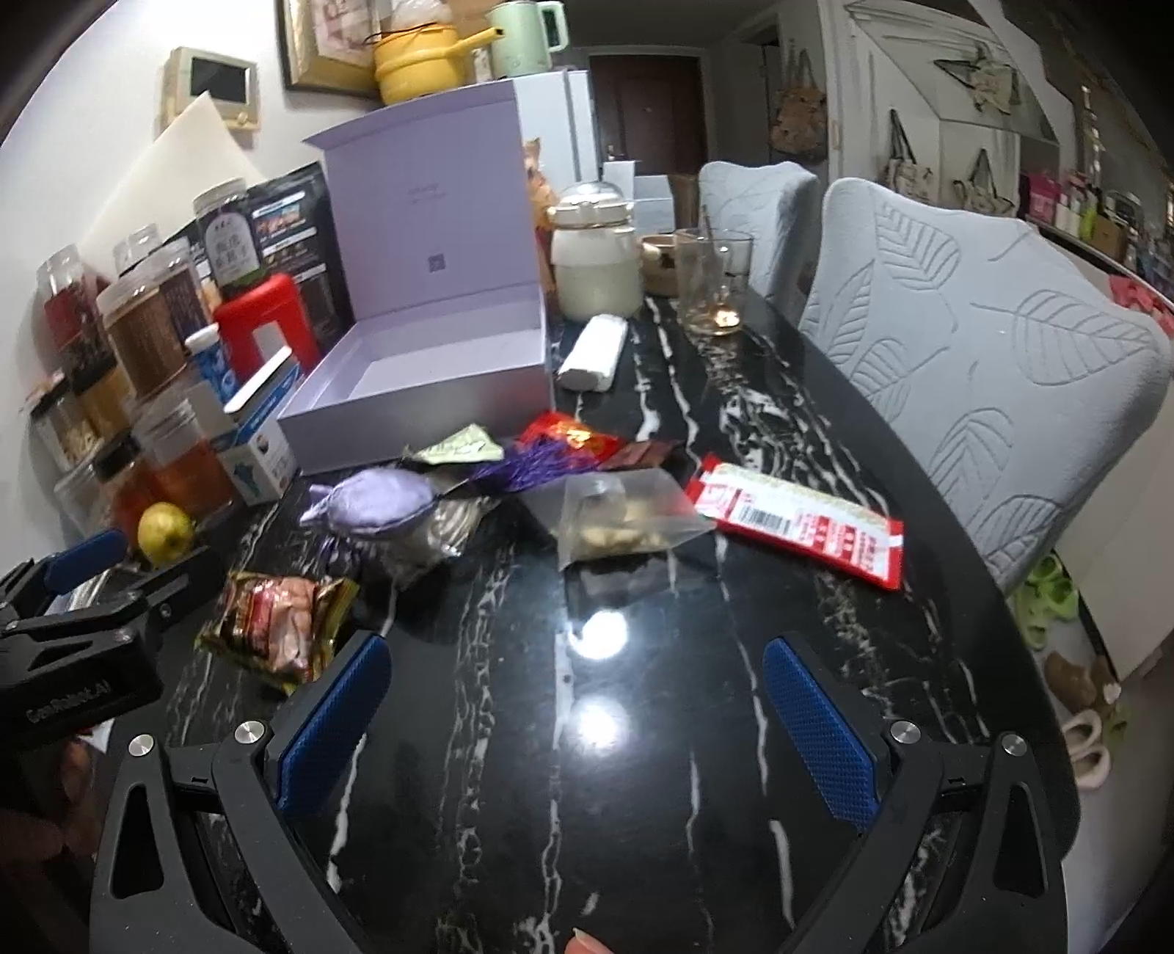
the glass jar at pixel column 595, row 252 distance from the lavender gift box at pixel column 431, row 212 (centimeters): 18.4
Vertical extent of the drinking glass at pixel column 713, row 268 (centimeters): 10.8
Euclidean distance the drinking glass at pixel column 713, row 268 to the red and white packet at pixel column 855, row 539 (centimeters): 30.7
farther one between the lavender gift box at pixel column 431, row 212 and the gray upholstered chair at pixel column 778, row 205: gray upholstered chair
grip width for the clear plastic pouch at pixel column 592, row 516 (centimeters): 4.4
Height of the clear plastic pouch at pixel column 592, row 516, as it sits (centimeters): 4.5
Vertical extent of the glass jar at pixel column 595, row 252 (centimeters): 15.2
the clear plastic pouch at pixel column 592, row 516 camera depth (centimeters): 21.3
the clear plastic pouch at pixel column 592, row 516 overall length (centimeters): 7.7
